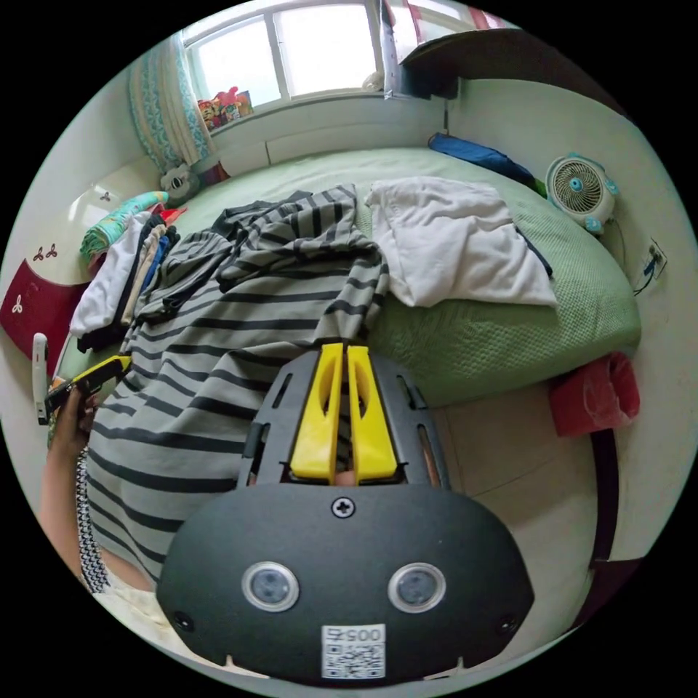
Operator: Is the camera closer to the surface at (269, 239) than to the surface at (482, 228)?
Robot: no
Operator: Farther one, the surface at (469, 439) or the surface at (483, 394)? Answer in a sentence.
Robot: Of the surface at (469, 439) and the surface at (483, 394), the one with the larger depth is the surface at (469, 439).
Operator: Can you measure the surface at (469, 439) to the surface at (523, 290)? Answer in a sentence.
Robot: A string stretched from the surface at (469, 439) to the surface at (523, 290) would measure 53.9 centimetres.
Operator: depth from camera for the surface at (523, 290)
Answer in a sentence.
Robot: The range from the camera to the surface at (523, 290) is 20.1 centimetres.
Operator: Camera-to-surface at (377, 300) range? Answer in a sentence.
Robot: From where the picture was taken, the surface at (377, 300) is about 19.7 centimetres away.
Operator: Judging from the image, how far is the surface at (430, 243) from the surface at (269, 239)? Answer in a sentence.
Robot: The distance separating the surface at (430, 243) and the surface at (269, 239) is roughly 26.4 centimetres.
Operator: Find the depth of the surface at (430, 243). Answer in a sentence.
Robot: The camera is separated from the surface at (430, 243) by 20.8 centimetres.
Operator: What is the direct line distance between the surface at (483, 394) and the surface at (482, 228)? Answer in a sentence.
Robot: The estimated distance from the surface at (482, 228) to the surface at (483, 394) is 25.7 centimetres.
